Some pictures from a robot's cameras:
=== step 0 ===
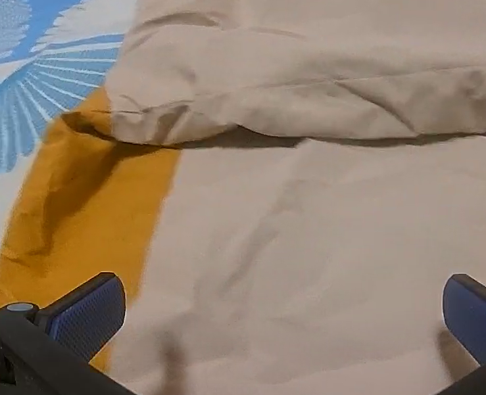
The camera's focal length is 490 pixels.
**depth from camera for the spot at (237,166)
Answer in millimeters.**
253 mm

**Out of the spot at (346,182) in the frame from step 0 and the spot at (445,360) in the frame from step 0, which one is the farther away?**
The spot at (346,182) in the frame from step 0

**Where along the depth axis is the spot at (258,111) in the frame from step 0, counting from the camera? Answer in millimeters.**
248 mm

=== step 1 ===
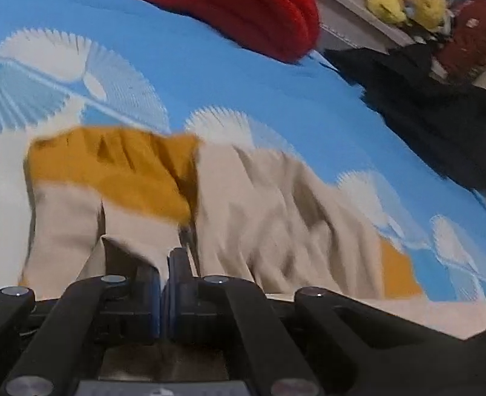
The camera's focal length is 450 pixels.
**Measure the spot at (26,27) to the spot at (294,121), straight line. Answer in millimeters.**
526 mm

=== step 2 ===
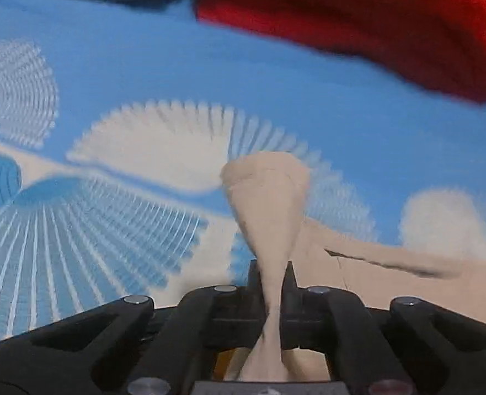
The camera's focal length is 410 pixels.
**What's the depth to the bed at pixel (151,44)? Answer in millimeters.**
465 mm

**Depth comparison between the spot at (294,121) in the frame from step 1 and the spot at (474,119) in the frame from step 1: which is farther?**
The spot at (474,119) in the frame from step 1

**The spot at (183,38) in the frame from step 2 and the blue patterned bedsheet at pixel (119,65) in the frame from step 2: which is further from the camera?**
The spot at (183,38) in the frame from step 2

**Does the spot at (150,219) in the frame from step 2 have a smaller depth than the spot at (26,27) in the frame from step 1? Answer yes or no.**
Yes

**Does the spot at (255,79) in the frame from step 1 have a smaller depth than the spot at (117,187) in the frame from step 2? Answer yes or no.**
No

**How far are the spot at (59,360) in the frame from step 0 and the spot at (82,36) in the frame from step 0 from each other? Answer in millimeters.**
377 mm

